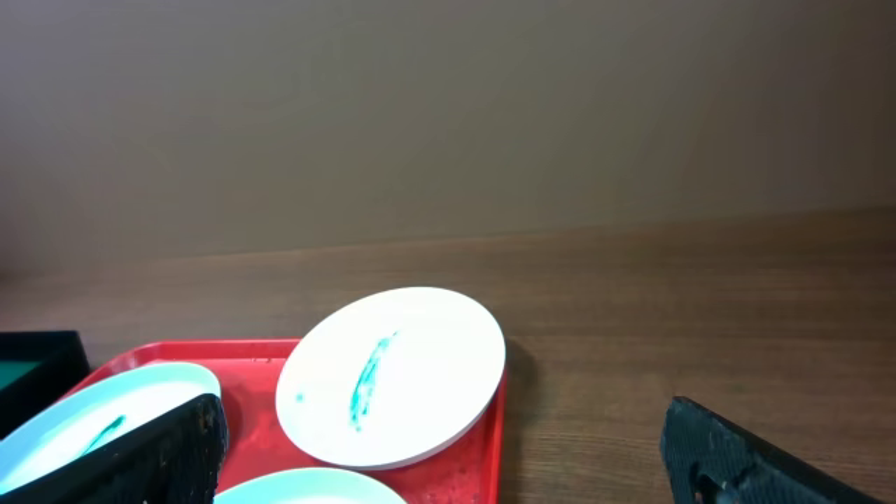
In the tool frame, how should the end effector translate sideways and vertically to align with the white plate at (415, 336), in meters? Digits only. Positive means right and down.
[-0.028, 0.167]
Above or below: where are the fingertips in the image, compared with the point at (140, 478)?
above
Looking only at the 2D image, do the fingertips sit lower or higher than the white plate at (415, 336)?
lower
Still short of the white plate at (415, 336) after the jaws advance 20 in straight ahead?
no
